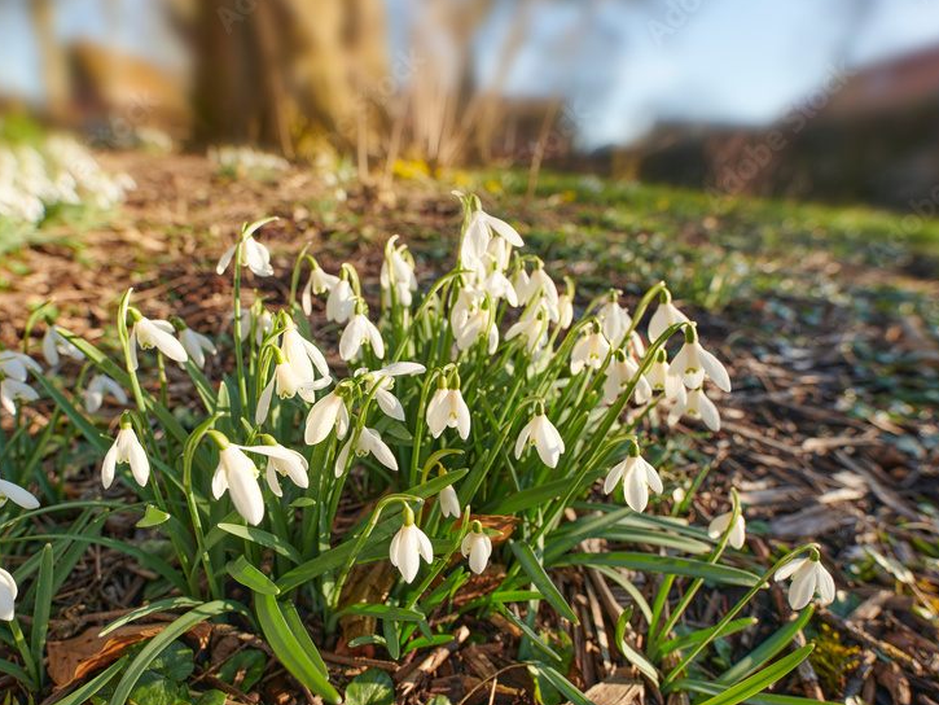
How far is the clump of snowdrops at (333, 469) from where the picture was taken? I need it in cm.
Approx. 26.5 centimetres.
